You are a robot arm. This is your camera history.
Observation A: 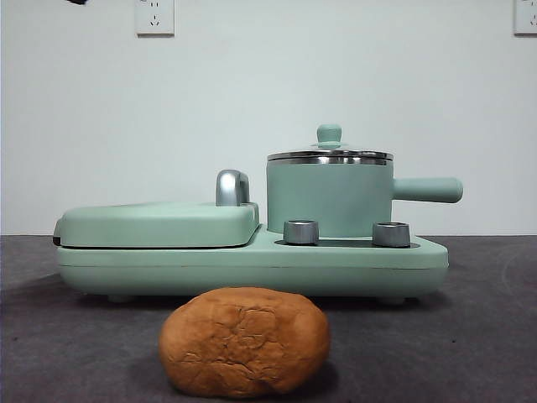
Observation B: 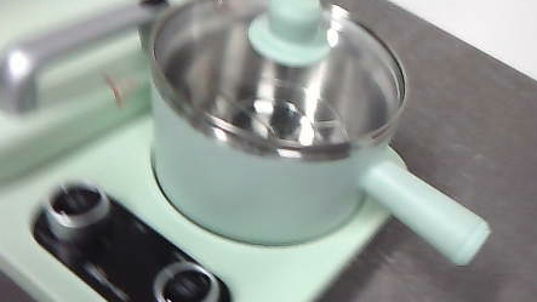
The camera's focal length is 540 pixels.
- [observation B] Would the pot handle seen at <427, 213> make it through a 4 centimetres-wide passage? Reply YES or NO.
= YES
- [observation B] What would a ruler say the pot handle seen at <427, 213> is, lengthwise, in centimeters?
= 8.1
